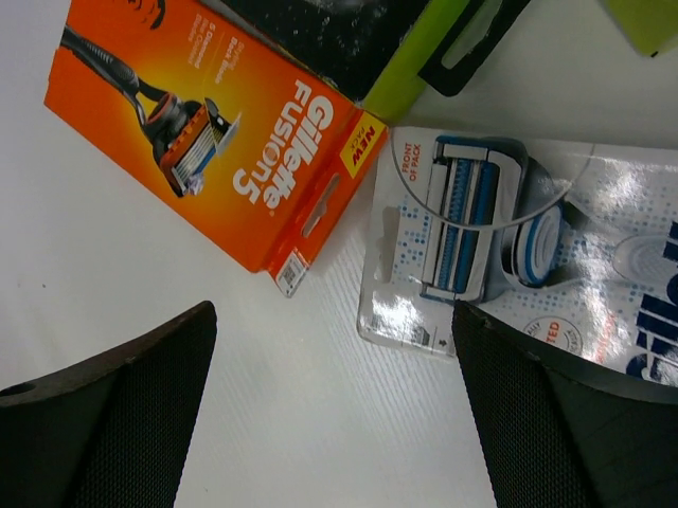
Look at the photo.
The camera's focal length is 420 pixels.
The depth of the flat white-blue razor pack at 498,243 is 17.6 cm.
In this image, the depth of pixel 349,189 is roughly 19.2 cm.
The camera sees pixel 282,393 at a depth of 25.2 cm.
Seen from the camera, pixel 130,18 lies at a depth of 21.6 cm.
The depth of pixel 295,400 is 25.0 cm.
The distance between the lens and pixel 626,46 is 16.3 cm.
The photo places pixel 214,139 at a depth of 21.3 cm.
